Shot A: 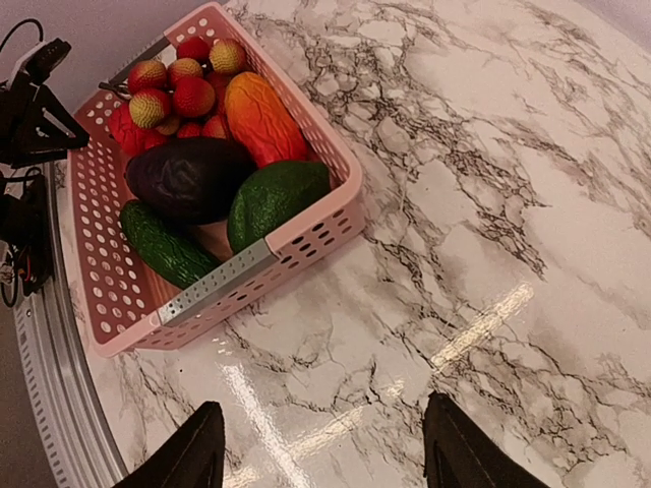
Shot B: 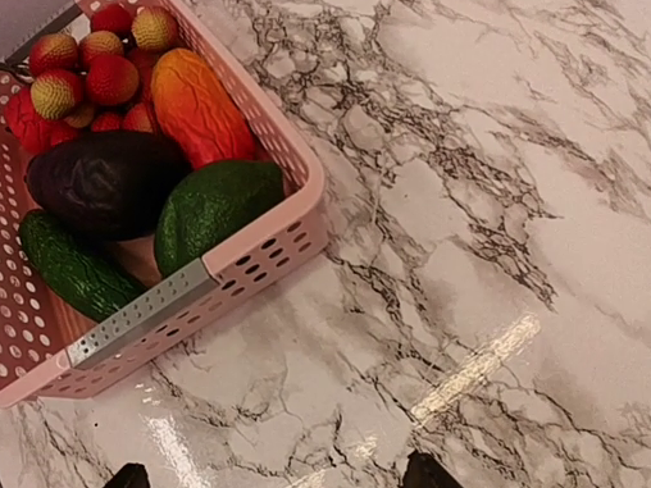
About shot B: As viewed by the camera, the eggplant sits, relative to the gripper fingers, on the left.
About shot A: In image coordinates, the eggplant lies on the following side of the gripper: left.
